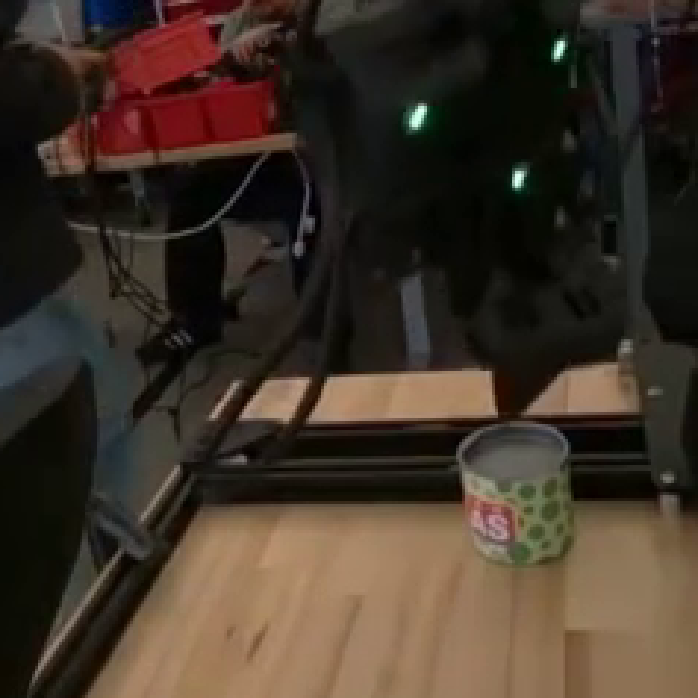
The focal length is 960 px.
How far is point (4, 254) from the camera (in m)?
1.118
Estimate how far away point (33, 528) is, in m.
0.086
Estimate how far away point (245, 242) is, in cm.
325.2
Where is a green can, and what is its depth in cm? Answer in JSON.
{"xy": [516, 493], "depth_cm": 53.0}
